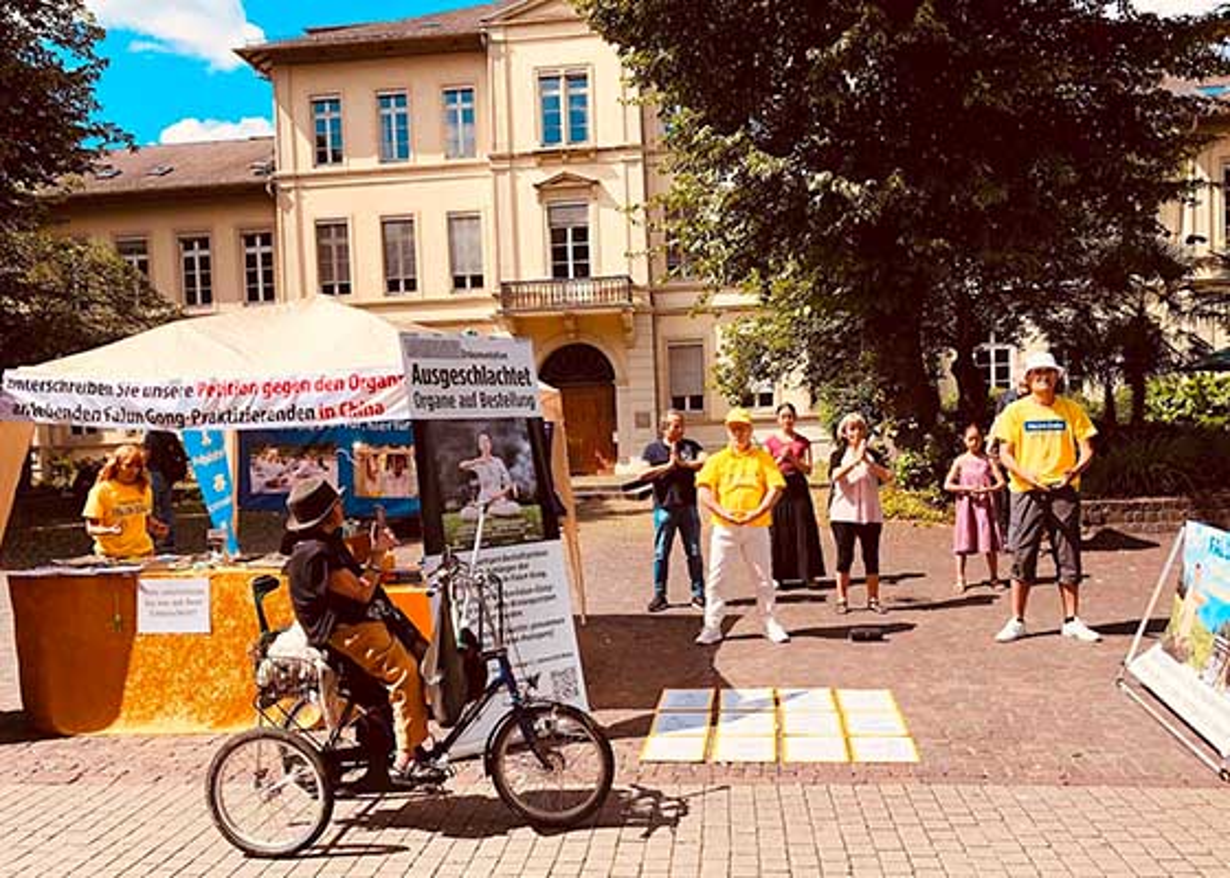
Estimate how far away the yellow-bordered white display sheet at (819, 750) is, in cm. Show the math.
Endpoints: (781, 750), (847, 750)
Real size ≈ 37.2 cm
Apparent size = 847 − 781 = 66 px
Focal length ≈ 1150 px
Depth = focal length × real size ÷ apparent size = 1150 × 37.2 ÷ 66 = 648.2 cm
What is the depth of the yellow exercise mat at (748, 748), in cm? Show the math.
Endpoints: (712, 748), (777, 749)
Real size ≈ 36.9 cm
Apparent size = √((777 − 712)² + (749 − 748)²) = 65 px
Depth = focal length × real size ÷ apparent size = 1150 × 36.9 ÷ 65 = 652.8 cm
